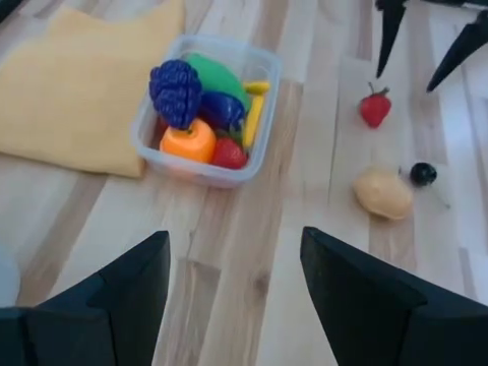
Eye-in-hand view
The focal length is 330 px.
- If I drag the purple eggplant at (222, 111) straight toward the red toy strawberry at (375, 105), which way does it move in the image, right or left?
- right
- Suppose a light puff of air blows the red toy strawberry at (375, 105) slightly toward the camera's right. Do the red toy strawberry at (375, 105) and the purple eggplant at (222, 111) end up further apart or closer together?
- further apart
